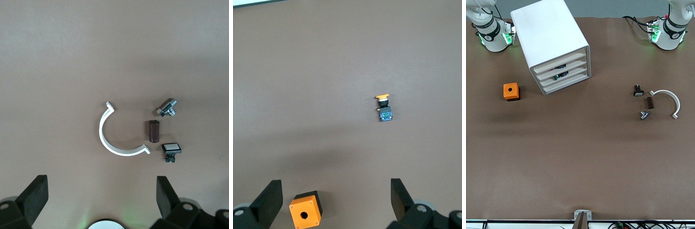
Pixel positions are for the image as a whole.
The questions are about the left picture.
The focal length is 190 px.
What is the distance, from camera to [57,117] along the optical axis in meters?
0.528

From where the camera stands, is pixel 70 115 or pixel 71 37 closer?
pixel 71 37

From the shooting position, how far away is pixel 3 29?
447mm

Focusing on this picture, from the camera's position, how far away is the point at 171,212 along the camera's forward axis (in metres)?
0.104

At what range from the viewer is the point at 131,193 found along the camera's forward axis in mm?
631

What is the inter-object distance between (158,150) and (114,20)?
39.2cm

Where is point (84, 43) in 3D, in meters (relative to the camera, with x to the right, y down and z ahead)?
(-0.076, -0.179, 0.465)

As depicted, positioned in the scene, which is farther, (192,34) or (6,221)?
(192,34)

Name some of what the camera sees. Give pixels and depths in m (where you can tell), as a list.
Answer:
- brown nut [154, 131]: 0.530 m
- square-capped switch [171, 150]: 0.545 m
- white half-ring clamp [109, 145]
- metal bolt [168, 108]: 0.512 m

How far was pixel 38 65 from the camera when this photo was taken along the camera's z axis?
0.479m

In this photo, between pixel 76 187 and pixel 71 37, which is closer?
pixel 71 37

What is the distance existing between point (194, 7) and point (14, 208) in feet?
1.738

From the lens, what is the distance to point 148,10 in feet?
1.464

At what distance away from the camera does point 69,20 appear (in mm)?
447

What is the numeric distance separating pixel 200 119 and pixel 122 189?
33.9cm

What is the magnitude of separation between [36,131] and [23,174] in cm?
16.3

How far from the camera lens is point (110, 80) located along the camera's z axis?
1.637 feet

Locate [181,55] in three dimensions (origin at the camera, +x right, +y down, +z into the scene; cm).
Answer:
(17.5, -15.4, 48.5)
